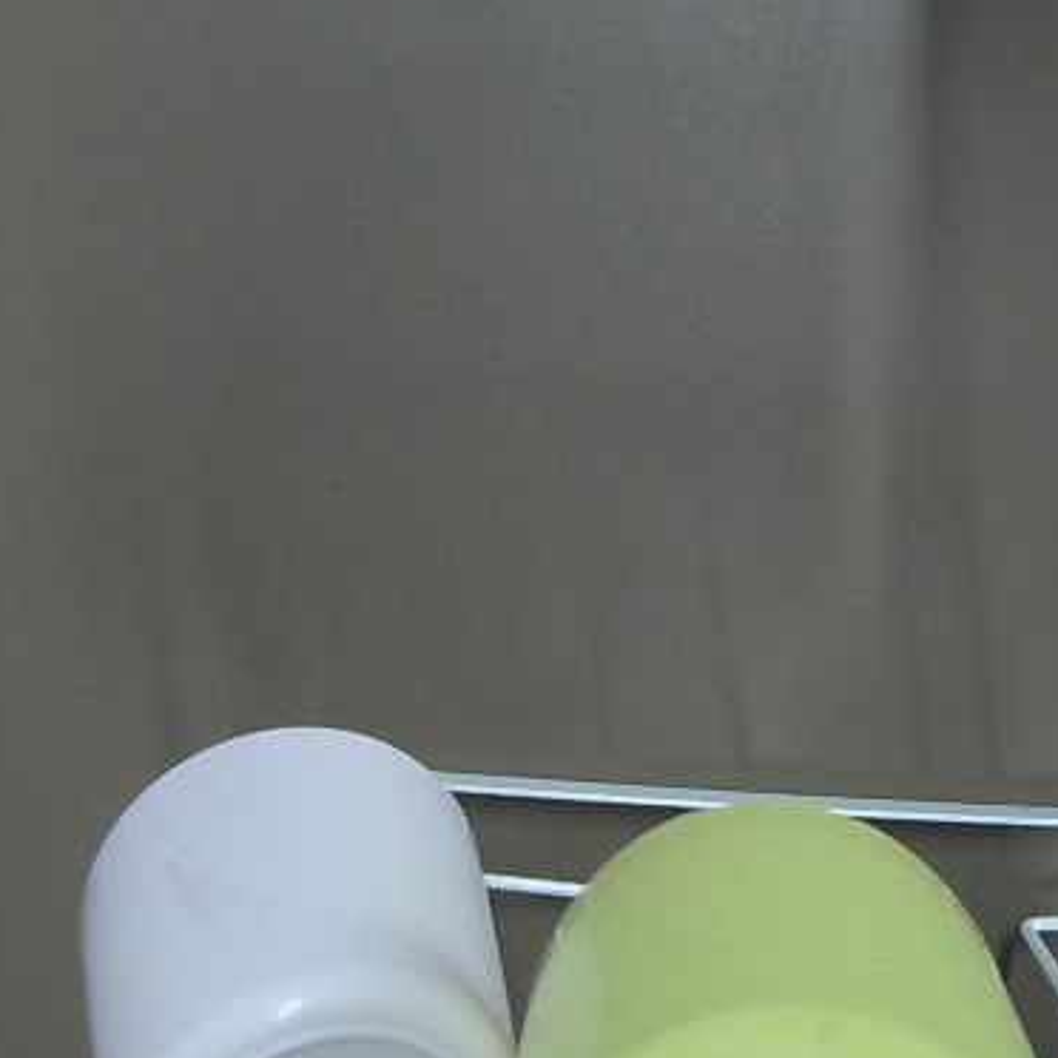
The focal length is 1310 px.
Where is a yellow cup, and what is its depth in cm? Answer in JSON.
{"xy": [775, 1039], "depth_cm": 13.0}
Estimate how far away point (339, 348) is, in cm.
34.0
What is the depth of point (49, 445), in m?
0.342
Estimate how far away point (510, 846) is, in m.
0.340
